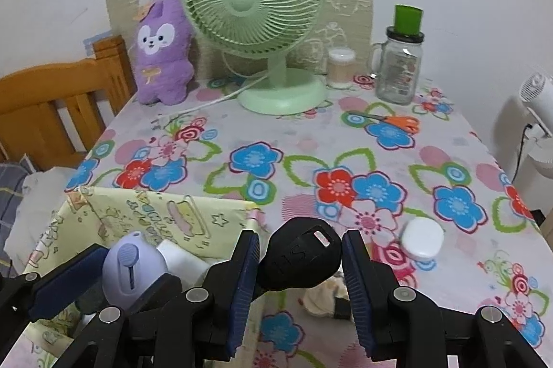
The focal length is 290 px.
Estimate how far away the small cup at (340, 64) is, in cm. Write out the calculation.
Real size ≈ 8.6 cm
Edge pixels: (339, 89), (342, 47)
Size in pixels = sqrt((342 - 339)^2 + (89 - 47)^2) = 42 px
Depth = focal length * real size / size in pixels = 290 * 8.6 / 42 = 59.4 cm
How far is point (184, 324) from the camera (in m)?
0.065
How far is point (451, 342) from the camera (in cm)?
6.2
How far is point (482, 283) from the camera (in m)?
0.258
